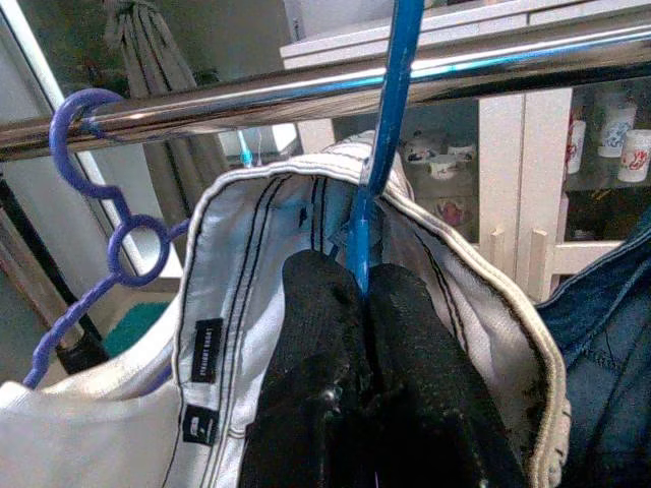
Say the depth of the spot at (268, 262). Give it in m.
0.139 metres
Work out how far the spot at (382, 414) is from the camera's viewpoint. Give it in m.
0.061 metres
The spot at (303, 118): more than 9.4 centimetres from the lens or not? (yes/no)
yes
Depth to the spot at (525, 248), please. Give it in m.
0.739 metres
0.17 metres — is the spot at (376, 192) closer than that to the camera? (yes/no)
yes
